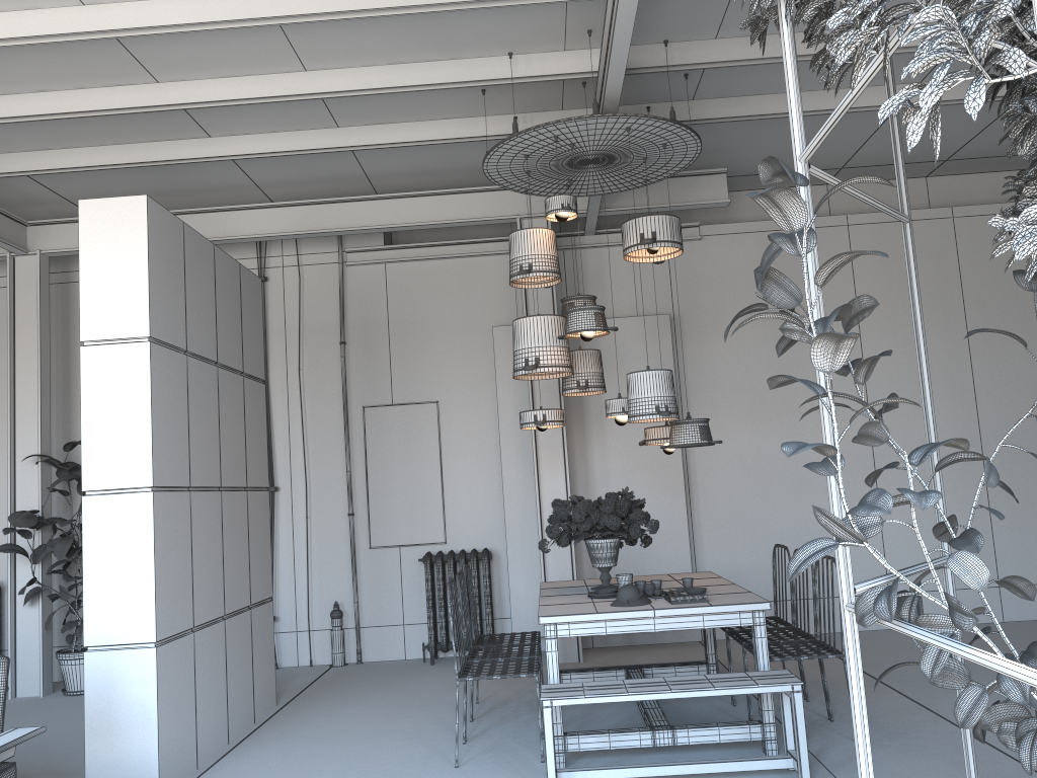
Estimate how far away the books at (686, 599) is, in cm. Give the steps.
Edges: (663, 597), (708, 600)
Real span ~ 25.1 cm
Apparent span = sqrt((708 - 663)**2 + (600 - 597)**2) = 45 px
Focal length ~ 900 px
Depth = focal length * real span / apparent span = 900 * 25.1 / 45 = 502.0 cm
